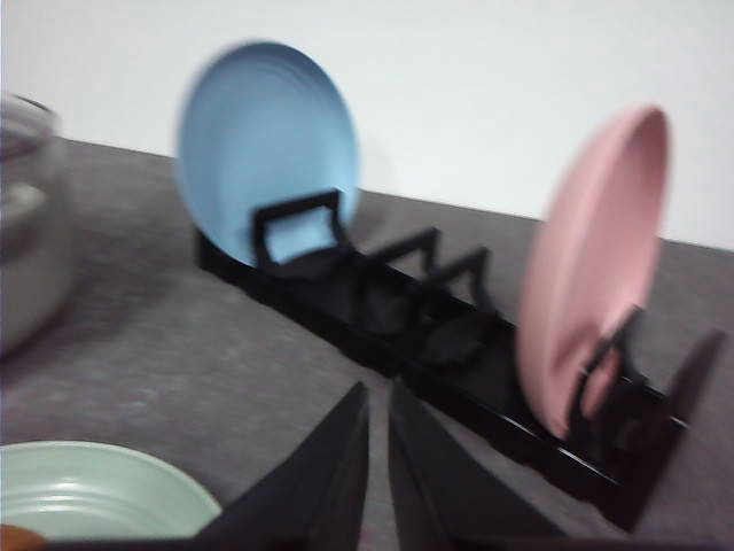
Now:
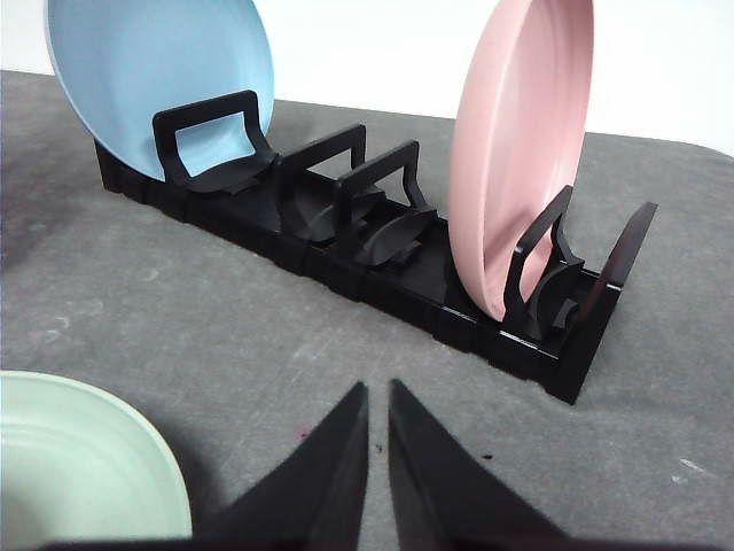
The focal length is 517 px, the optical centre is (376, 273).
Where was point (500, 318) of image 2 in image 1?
[560, 435]
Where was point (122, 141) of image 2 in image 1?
[219, 226]
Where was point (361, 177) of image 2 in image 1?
[433, 281]
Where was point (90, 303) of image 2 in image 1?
[175, 377]
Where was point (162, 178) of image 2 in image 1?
[249, 263]
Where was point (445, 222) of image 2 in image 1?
[510, 327]
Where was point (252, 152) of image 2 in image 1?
[332, 244]
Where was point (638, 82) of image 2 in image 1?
[711, 194]
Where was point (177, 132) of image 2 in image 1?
[267, 222]
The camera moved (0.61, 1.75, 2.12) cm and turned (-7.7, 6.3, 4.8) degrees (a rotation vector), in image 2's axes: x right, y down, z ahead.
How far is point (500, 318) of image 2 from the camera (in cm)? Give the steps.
Match in image 1: (560, 435)
Lens distortion: small
Without the rotation = (560, 435) rotated by (7.7, -6.3, -4.8) degrees = (503, 345)
Parallax in y = 345 - 318 = 27 px
Pixels from centre = 345 - 273 = 72 px
Depth = (focal length * move down - pixels from centre * move ahead) / parallax = (517 * 1.75 - 72 * 2.12) / 27 = (904.75 - 152.64) / 27 = 752.11 / 27 = 27.9 cm
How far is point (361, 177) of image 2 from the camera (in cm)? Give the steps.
Match in image 1: (433, 281)
Lens distortion: small
Without the rotation = (433, 281) rotated by (7.7, -6.3, -4.8) degrees = (374, 209)
Parallax in y = 209 - 177 = 32 px
Pixels from centre = 209 - 273 = -64 px
Depth = (focal length * move down - pixels from centre * move ahead) / parallax = (517 * 1.75 - (-64) * 2.12) / 32 = (904.75 - (-135.68)) / 32 = 1040.43 / 32 = 32.5 cm
